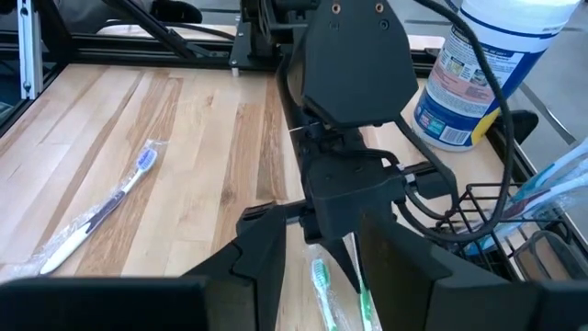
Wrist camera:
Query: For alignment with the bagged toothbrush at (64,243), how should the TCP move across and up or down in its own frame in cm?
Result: left by 25.7 cm, down by 13.2 cm
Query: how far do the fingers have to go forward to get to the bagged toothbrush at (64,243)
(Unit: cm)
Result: around 17.1 cm
